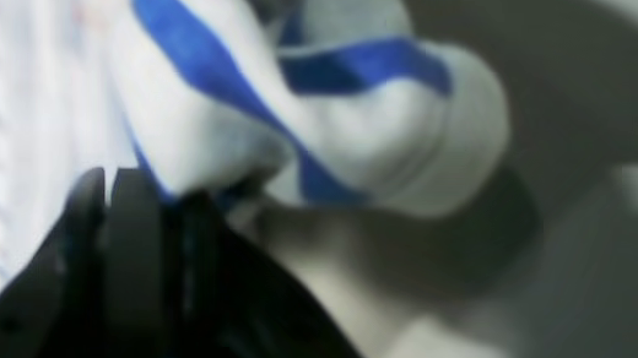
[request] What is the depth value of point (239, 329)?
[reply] It's 3 inches away.
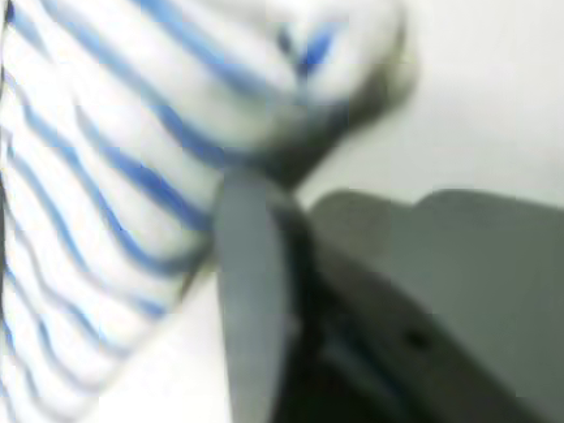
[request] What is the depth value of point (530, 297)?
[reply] It's 6 inches away.
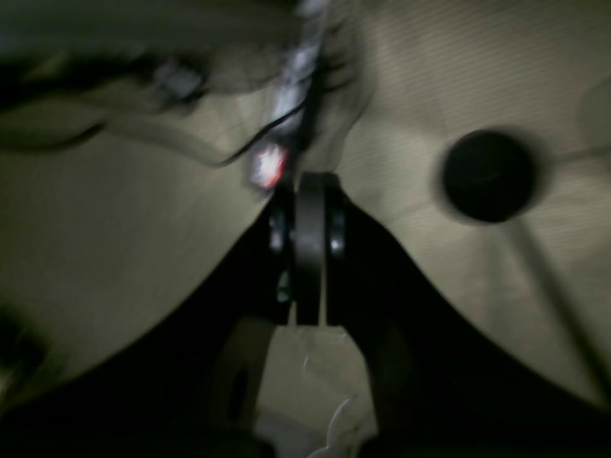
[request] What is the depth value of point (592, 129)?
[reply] It's 11 inches away.
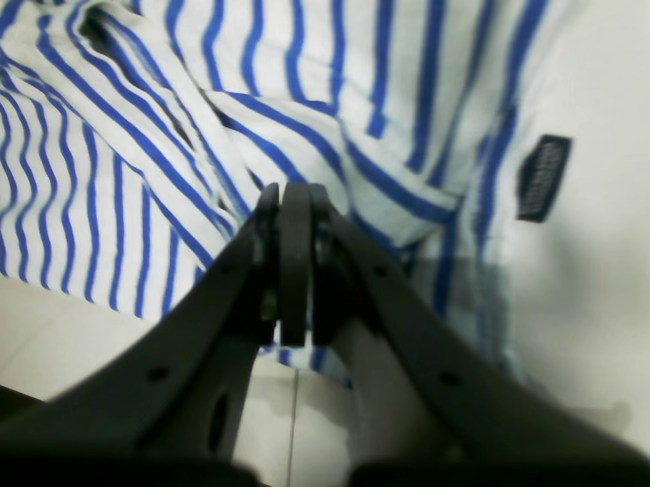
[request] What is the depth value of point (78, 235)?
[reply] It's 8 inches away.
